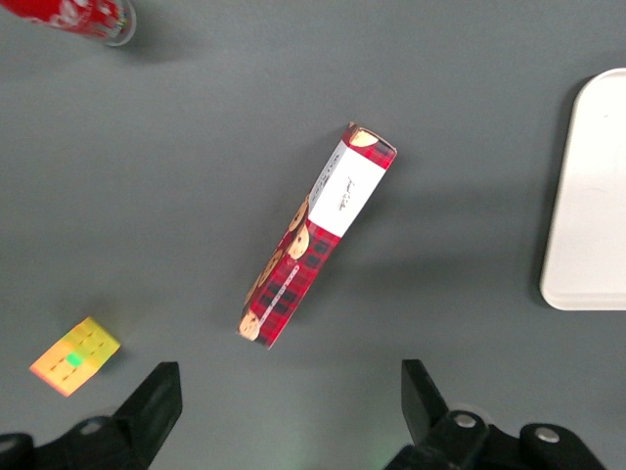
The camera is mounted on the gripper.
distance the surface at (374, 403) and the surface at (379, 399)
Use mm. Just about 10 millimeters.
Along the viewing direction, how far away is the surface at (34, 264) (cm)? Approximately 44.7 centimeters.
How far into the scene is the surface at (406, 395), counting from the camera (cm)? I'd say 13.9 centimeters.
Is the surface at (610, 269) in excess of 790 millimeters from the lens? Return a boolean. False
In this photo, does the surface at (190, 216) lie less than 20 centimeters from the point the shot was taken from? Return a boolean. False
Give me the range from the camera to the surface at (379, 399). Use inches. Roughly 20.3 inches.
